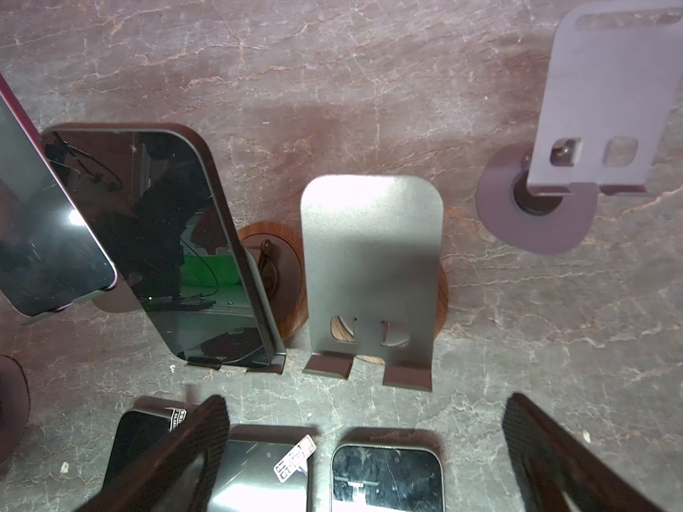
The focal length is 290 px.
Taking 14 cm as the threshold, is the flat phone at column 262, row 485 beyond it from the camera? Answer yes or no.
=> yes
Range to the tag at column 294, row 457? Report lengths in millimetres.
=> 195 mm
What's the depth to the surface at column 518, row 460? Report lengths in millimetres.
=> 84 mm
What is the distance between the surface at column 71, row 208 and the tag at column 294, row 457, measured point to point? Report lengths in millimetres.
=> 202 mm
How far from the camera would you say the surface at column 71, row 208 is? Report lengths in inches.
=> 7.4 in
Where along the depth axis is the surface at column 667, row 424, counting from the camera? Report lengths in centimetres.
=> 16.3 cm
